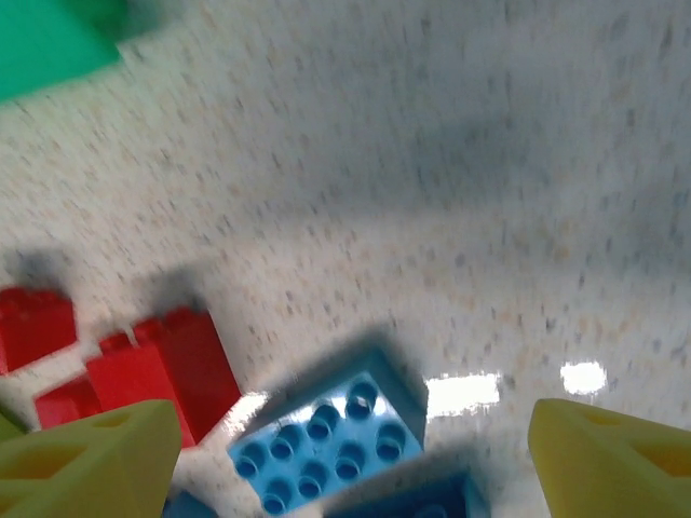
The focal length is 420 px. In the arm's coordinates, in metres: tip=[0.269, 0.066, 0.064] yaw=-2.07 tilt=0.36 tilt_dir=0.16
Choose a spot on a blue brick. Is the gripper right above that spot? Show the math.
Blue brick: at (325, 447)
Where the gripper would land: (388, 334)
Error right in the image ≈ -0.018 m
Error up in the image ≈ -0.034 m
Image right, in the arm's axes = (cos(yaw), sin(yaw)) = (cos(-2.07), sin(-2.07)) = (-0.479, -0.878)
Image up, in the arm's axes = (-sin(yaw), cos(yaw)) = (0.878, -0.479)
Move = error right · image right + error up · image up = -0.018 · (-0.479, -0.878) + (-0.034) · (0.878, -0.479) = (-0.021, 0.032) m
Target = tip + move = (0.269, 0.066) + (-0.021, 0.032) = (0.248, 0.098) m
Length of the move = √((-0.021)² + 0.032²) = 0.038 m
Lined up (within 0.02 m)? 0.038 ≥ 0.02, so no
